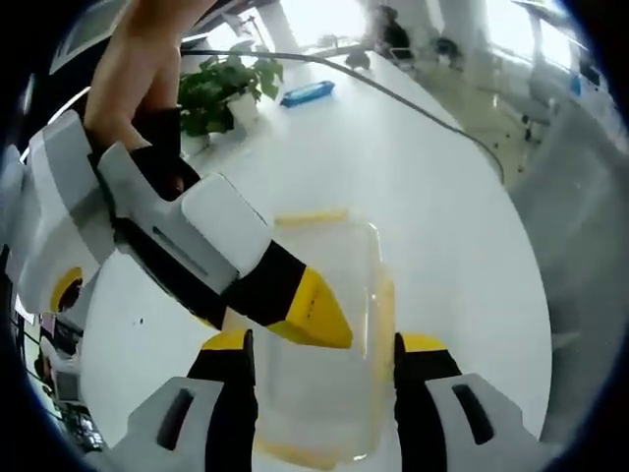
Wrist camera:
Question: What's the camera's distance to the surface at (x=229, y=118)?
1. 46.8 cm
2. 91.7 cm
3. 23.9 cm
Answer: 1

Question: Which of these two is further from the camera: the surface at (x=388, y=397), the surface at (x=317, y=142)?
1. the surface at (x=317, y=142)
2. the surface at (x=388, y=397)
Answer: 1

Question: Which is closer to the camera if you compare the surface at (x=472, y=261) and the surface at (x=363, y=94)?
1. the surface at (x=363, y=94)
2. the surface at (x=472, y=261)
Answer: 2

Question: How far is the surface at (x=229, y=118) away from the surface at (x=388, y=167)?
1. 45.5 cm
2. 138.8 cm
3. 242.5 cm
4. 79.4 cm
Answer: 1

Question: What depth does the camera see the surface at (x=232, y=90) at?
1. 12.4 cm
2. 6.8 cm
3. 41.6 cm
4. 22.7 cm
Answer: 3

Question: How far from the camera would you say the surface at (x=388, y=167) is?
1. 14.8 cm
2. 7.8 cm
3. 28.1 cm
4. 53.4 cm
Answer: 3

